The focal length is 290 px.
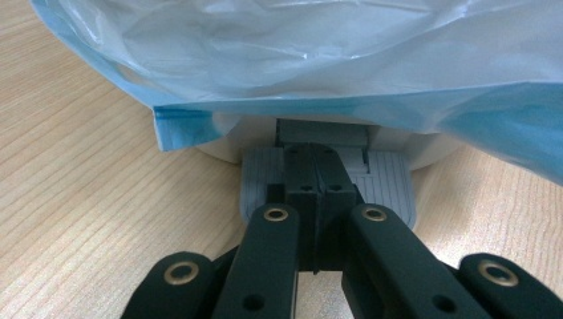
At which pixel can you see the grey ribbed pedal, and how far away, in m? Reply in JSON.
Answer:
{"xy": [393, 181], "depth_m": 0.096}

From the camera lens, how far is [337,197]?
0.08m

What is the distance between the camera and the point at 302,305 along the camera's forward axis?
10.3 centimetres

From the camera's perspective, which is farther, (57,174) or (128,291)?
(57,174)

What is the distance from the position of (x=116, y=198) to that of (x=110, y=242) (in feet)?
0.06

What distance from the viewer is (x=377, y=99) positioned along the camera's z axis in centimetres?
6.0

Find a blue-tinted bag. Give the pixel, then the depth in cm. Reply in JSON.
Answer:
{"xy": [299, 60], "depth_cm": 6.8}

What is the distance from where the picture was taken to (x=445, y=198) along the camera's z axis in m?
0.13

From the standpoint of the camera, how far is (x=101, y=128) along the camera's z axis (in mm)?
142

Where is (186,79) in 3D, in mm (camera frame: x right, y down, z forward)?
(-26, -22, 79)

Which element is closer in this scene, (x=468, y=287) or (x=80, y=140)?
(x=468, y=287)

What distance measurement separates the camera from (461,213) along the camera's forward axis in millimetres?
127

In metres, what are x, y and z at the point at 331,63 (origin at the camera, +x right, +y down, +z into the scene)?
(0.011, -0.022, 0.065)

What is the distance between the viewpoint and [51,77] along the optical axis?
0.16 meters

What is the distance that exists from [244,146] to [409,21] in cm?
6.5

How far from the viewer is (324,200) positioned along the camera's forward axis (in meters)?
0.08

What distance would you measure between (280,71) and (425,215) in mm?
96

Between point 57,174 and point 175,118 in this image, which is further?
point 57,174

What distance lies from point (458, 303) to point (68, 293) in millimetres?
120
